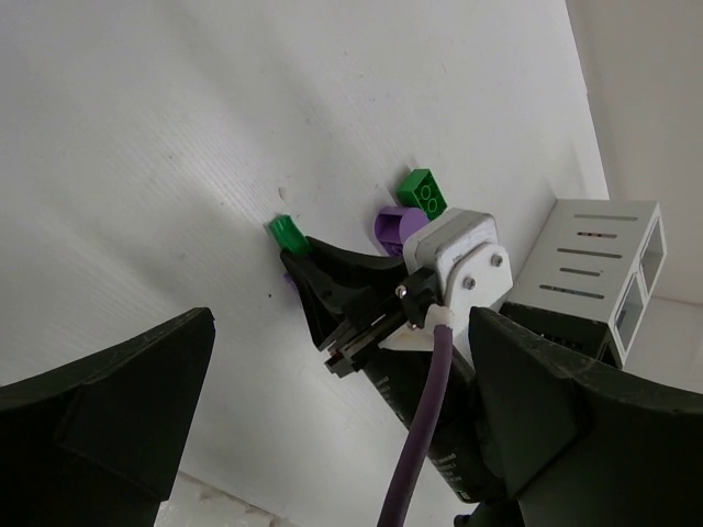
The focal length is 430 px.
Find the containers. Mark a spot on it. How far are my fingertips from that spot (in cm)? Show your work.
Where the fingertips would meet: at (337, 316), depth ~ 14.9 cm
Containers: at (582, 264), depth ~ 54.4 cm
Forward = object depth - fingertip depth = 54.4 - 14.9 = 39.5 cm
Right of the fingertips ~ 29.7 cm
Down from the fingertips ~ -2.3 cm
Total distance = sqrt(forward**2 + right**2 + down**2) = sqrt(39.5**2 + 29.7**2 + (-2.3)**2) = 49.5 cm
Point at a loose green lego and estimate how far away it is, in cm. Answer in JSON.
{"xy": [423, 192], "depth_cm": 40.8}
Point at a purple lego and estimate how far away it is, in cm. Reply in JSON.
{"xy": [393, 225], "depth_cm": 38.0}
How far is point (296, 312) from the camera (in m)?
0.350
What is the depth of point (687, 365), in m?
0.852
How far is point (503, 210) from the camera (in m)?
0.536
